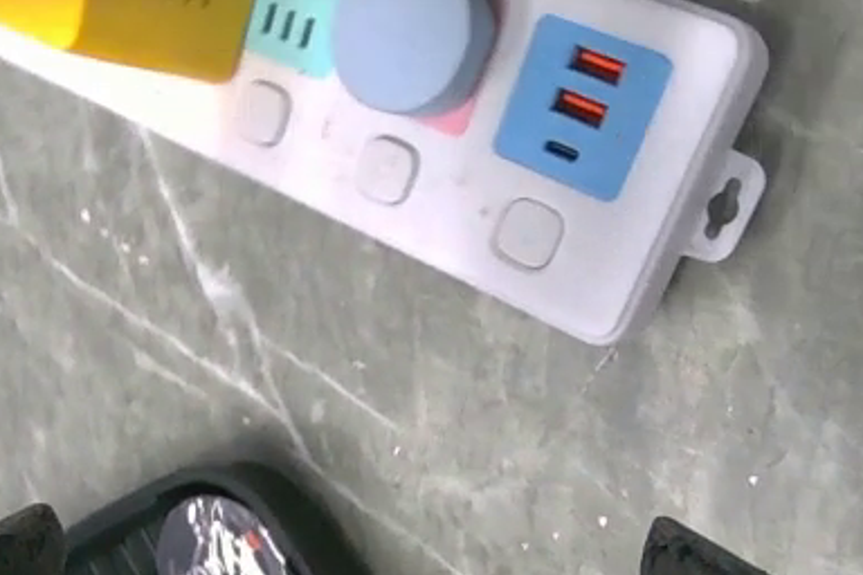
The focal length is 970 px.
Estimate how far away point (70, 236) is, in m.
0.353
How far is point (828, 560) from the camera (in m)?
0.259
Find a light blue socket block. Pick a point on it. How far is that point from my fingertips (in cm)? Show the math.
Where the fingertips would meet: at (350, 529), depth ≈ 14.9 cm
Light blue socket block: at (594, 174), depth ≈ 22.4 cm
Forward = object depth - fingertip depth = 22.4 - 14.9 = 7.5 cm
Right of the fingertips ≈ 5.3 cm
Down from the fingertips ≈ -7.3 cm
Total distance = √(forward² + right² + down²) = √(7.5² + 5.3² + (-7.3)²) = 11.7 cm
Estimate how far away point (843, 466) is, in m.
0.252
